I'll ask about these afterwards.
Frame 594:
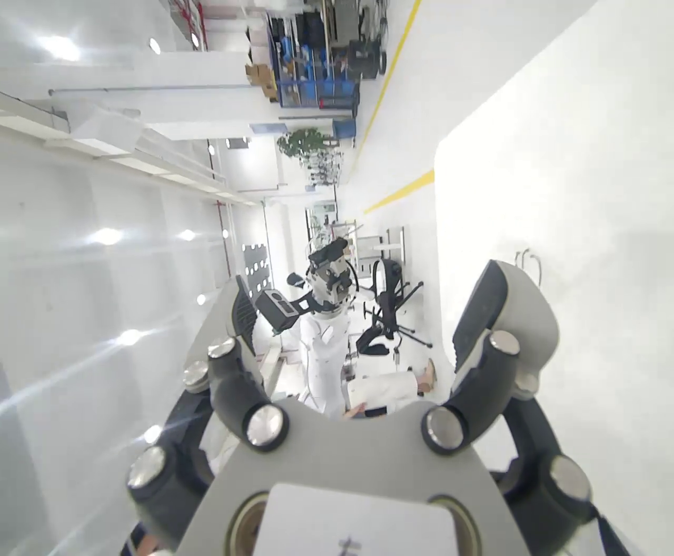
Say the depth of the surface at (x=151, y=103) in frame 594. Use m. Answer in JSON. {"result_m": 4.21}
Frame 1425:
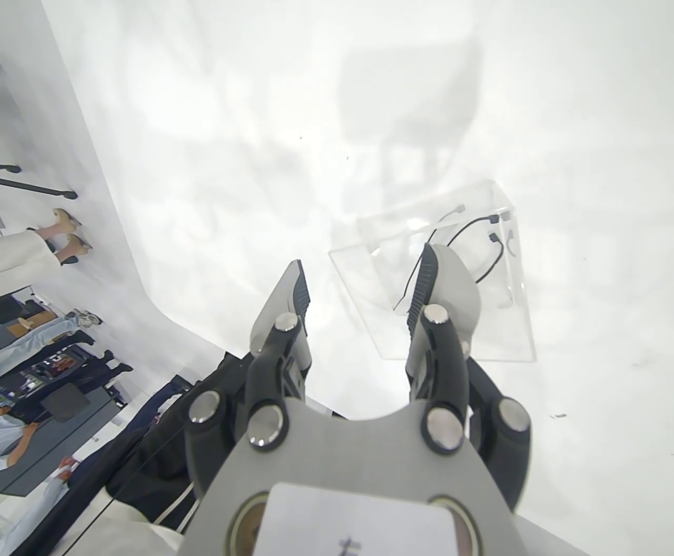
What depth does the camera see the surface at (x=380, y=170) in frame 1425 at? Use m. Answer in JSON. {"result_m": 0.14}
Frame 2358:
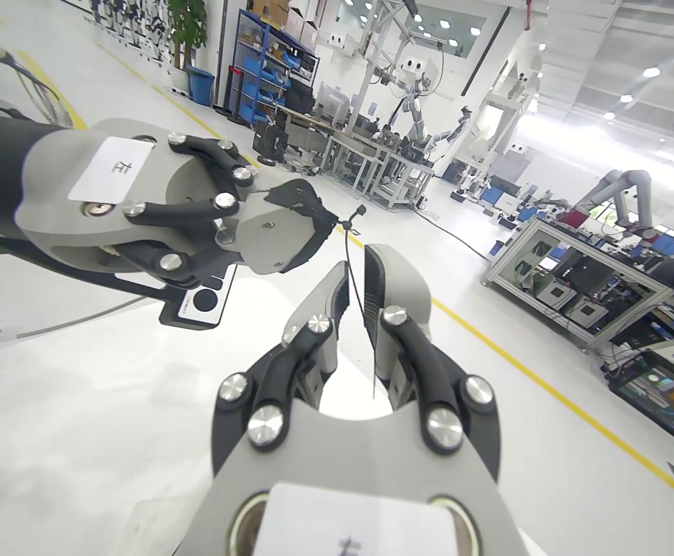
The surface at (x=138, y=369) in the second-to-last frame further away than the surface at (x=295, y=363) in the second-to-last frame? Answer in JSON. {"result": true}
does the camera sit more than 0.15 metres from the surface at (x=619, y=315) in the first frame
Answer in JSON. {"result": true}
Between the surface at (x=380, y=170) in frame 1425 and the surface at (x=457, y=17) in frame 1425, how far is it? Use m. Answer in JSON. {"result_m": 0.07}
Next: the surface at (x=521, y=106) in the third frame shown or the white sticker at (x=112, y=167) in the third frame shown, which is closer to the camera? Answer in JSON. {"result": "white sticker at (x=112, y=167) in the third frame shown"}
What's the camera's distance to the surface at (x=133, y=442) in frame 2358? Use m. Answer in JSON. {"result_m": 0.25}
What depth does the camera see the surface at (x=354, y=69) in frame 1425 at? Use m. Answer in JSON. {"result_m": 0.12}
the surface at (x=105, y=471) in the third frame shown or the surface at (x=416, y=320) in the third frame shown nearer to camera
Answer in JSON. {"result": "surface at (x=416, y=320) in the third frame shown"}
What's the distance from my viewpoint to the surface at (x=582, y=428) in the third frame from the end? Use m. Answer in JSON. {"result_m": 0.30}
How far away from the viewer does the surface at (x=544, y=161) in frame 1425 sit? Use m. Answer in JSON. {"result_m": 0.11}
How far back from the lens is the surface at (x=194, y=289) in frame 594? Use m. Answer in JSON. {"result_m": 5.51}
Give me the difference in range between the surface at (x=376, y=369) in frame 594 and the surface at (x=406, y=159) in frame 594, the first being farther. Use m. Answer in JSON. {"result_m": 1.42}
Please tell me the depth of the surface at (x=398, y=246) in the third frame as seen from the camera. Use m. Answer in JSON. {"result_m": 2.82}
